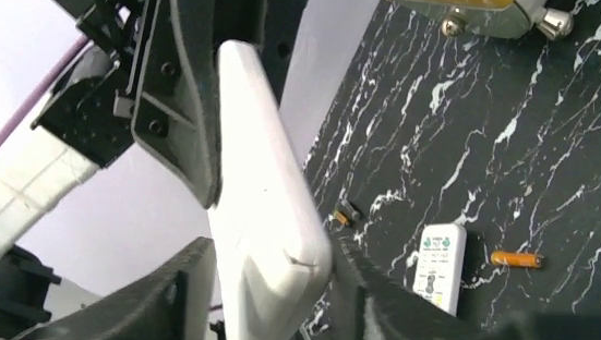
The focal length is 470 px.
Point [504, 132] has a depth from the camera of 45.2 centimetres.
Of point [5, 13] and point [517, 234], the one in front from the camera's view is point [517, 234].
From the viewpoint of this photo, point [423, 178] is 53.3 centimetres away.
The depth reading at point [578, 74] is 40.2 centimetres.
